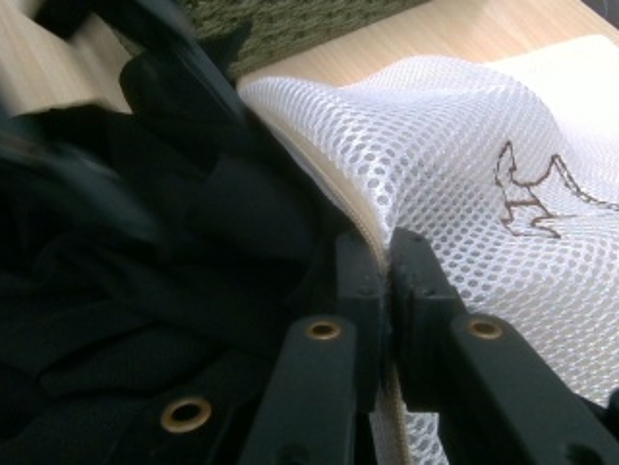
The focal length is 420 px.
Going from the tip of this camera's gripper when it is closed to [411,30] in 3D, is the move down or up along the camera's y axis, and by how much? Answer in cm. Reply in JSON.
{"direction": "up", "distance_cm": 17.9}

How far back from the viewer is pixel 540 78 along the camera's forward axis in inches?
12.97

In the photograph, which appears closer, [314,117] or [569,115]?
[314,117]

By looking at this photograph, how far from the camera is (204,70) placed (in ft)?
0.561

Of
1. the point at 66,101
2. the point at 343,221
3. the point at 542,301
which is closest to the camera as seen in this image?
the point at 343,221

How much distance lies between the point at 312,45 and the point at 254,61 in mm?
52

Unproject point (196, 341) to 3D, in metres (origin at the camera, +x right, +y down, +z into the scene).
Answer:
(-0.047, 0.045, 0.178)

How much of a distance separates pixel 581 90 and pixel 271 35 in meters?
0.245

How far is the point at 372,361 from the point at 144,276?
5.23 inches

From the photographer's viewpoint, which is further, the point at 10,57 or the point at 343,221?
the point at 10,57

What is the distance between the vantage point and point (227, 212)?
0.528ft

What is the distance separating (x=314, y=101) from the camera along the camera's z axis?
15.9 cm

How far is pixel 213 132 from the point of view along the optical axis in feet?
0.580

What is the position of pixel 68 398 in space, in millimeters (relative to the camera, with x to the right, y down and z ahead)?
(-97, 67, 176)

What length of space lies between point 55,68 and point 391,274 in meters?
0.314

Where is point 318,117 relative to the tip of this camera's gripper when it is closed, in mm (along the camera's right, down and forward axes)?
(-13, -48, 40)

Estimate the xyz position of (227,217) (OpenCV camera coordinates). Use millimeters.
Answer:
(-31, -5, 161)

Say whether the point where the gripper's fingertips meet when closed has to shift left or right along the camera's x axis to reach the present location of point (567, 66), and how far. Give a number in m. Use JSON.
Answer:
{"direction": "right", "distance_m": 0.199}

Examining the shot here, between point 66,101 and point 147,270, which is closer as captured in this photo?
point 147,270

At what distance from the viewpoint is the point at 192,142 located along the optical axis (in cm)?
18.2

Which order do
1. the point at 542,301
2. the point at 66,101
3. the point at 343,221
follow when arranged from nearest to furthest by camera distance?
the point at 343,221 → the point at 542,301 → the point at 66,101

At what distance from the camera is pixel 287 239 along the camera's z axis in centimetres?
15.7

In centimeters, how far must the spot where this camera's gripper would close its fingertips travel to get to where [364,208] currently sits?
1.5

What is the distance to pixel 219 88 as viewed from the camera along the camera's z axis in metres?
0.172

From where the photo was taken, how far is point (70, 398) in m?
0.176

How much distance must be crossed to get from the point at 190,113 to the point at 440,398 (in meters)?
0.149

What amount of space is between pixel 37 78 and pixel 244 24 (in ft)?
0.490
